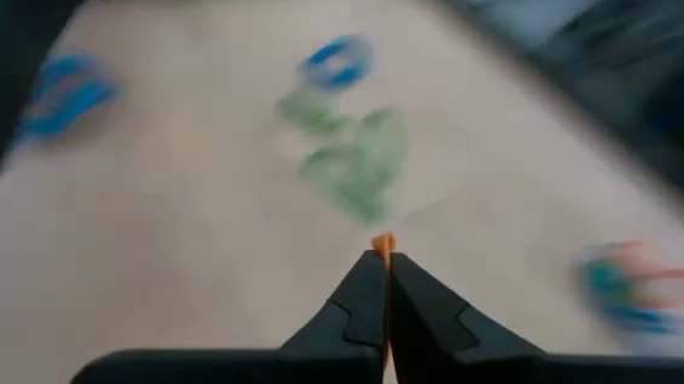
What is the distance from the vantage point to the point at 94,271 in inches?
8.07

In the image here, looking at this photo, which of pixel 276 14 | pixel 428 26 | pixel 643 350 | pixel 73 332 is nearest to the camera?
pixel 73 332

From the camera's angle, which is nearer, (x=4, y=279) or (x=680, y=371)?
(x=680, y=371)

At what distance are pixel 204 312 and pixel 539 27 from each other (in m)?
0.65

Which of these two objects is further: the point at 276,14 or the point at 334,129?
the point at 276,14

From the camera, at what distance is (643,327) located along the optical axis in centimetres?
25.7

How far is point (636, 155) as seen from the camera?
382mm

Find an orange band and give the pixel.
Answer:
[384,241]

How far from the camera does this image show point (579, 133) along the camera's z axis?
1.265 ft

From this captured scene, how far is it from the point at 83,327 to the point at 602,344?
0.30 metres

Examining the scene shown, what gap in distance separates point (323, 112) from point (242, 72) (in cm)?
7.6

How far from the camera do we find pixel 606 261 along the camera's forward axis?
28.8 cm

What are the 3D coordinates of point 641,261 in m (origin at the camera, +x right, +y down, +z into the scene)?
(0.232, 0.054, 0.296)

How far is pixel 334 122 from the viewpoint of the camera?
0.32 meters

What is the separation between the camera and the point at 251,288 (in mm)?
218

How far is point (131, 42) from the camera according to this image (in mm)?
320

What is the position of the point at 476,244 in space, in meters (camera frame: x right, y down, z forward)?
(0.094, 0.037, 0.272)

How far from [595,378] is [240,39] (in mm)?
373
